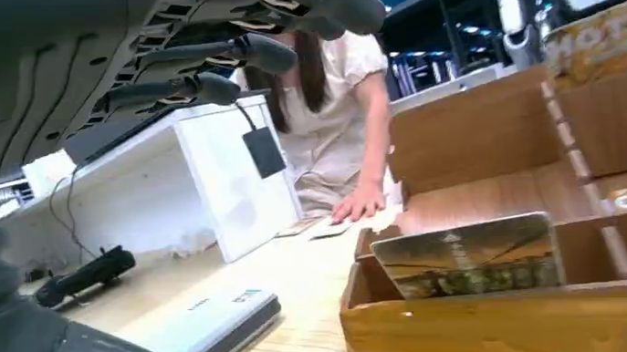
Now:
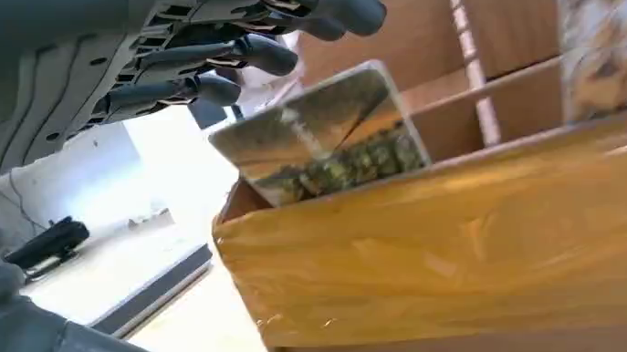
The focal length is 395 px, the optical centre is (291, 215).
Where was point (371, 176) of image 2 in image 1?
[507, 286]
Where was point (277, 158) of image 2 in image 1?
[425, 265]
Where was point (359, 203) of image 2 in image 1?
[493, 310]
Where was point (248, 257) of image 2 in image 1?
[372, 339]
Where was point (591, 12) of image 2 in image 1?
out of view
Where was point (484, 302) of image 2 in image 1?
out of view
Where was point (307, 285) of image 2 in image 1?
out of view
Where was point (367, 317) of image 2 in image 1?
out of view
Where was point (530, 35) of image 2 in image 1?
[624, 146]
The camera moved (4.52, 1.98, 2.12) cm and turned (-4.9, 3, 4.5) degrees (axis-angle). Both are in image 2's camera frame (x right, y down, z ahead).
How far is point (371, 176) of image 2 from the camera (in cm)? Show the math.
In image 1: (507, 286)
Lens distortion: small
With the camera's turn undone = (507, 286) rotated by (4.9, -3, -4.5) degrees = (482, 235)
Disparity in x = 482 − 371 = 111 px
Pixels from centre = 482 − 291 = 191 px
Depth = (focal length × move right − pixels from centre × move ahead) ÷ disparity = (395 × 4.52 − 191 × 2.12) ÷ 111 = (1785.4 − 404.92) ÷ 111 = 1380.48 ÷ 111 = 12.4 cm
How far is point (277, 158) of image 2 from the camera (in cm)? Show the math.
In image 1: (425, 265)
Lens distortion: small
With the camera's turn undone = (425, 265) rotated by (4.9, -3, -4.5) degrees = (404, 221)
Disparity in x = 404 − 277 = 127 px
Pixels from centre = 404 − 291 = 113 px
Depth = (focal length × move right − pixels from centre × move ahead) ÷ disparity = (395 × 4.52 − 113 × 2.12) ÷ 127 = (1785.4 − 239.56) ÷ 127 = 1545.84 ÷ 127 = 12.2 cm
